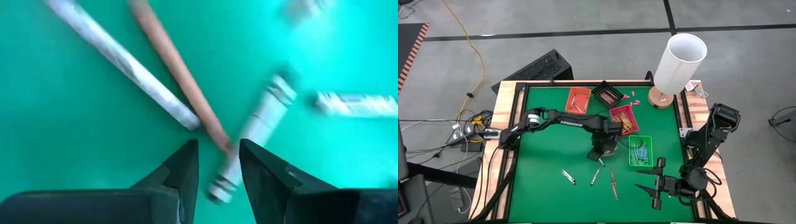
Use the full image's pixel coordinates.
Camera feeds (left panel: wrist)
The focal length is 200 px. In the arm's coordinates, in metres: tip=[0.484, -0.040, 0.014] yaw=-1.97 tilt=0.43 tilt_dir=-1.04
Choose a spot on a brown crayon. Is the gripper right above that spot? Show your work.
Brown crayon: pixel (180, 74)
Where the gripper would land: (217, 148)
Error right in the picture ≈ -0.022 m
Error up in the picture ≈ 0.039 m
Picture right, in the arm's axes = (cos(yaw), sin(yaw)) = (cos(-1.97), sin(-1.97)) = (-0.389, -0.921)
Picture up, in the arm's axes = (-sin(yaw), cos(yaw)) = (0.921, -0.389)
Move = error right · picture right + error up · picture up = -0.022 · (-0.389, -0.921) + 0.039 · (0.921, -0.389) = (0.044, 0.005) m
Goal = tip + move = (0.484, -0.040) + (0.044, 0.005) = (0.528, -0.035) m
Length of the move = √(0.044² + 0.005²) = 0.044 m
Lined up (within 0.02 m)? 0.044 ≥ 0.02, so no
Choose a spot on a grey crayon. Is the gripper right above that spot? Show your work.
Grey crayon: pixel (261, 121)
Where the gripper would land: (217, 148)
Error right in the picture ≈ 0.026 m
Error up in the picture ≈ 0.014 m
Picture right, in the arm's axes = (cos(yaw), sin(yaw)) = (cos(-1.97), sin(-1.97)) = (-0.389, -0.921)
Picture up, in the arm's axes = (-sin(yaw), cos(yaw)) = (0.921, -0.389)
Move = error right · picture right + error up · picture up = 0.026 · (-0.389, -0.921) + 0.014 · (0.921, -0.389) = (0.003, -0.029) m
Goal = tip + move = (0.484, -0.040) + (0.003, -0.029) = (0.487, -0.069) m
Length of the move = √(0.003² + (-0.029)²) = 0.029 m
Lined up (within 0.02 m)? 0.029 ≥ 0.02, so no
